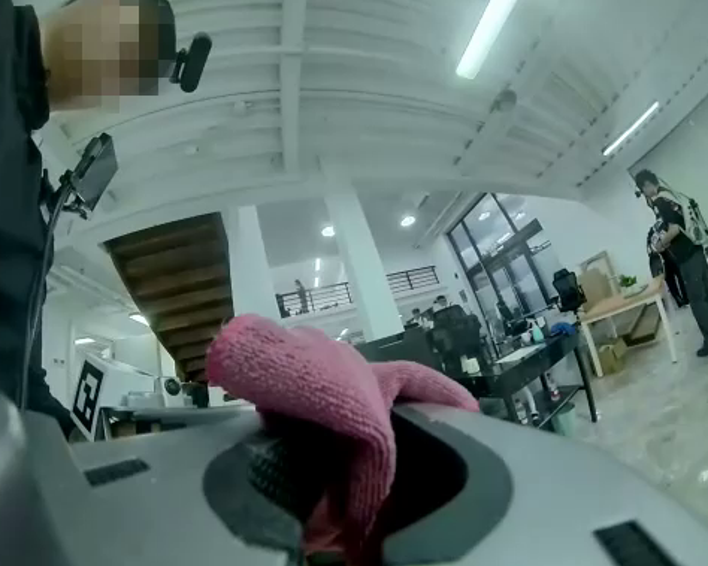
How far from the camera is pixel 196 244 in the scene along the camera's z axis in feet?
6.935

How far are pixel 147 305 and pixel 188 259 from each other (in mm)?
870

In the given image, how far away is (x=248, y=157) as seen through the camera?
176.2cm

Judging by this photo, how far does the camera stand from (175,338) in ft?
8.252

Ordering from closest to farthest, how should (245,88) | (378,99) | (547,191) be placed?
1. (245,88)
2. (378,99)
3. (547,191)

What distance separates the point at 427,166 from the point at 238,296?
2274 millimetres

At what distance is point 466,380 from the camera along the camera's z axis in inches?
58.39

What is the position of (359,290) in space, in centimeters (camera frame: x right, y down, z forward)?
(3.6, 5.1, 154.9)

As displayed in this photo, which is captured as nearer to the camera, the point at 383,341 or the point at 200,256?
the point at 383,341

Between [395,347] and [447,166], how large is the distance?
2571mm

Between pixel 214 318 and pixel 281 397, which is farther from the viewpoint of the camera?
pixel 214 318

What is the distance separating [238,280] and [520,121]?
3316mm

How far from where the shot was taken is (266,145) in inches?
65.65

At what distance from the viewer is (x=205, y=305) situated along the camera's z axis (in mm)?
2537

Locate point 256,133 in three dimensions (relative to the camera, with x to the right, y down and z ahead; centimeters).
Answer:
(-78.0, -119.4, 153.6)

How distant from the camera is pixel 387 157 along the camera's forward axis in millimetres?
2149

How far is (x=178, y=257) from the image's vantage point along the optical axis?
2.094m
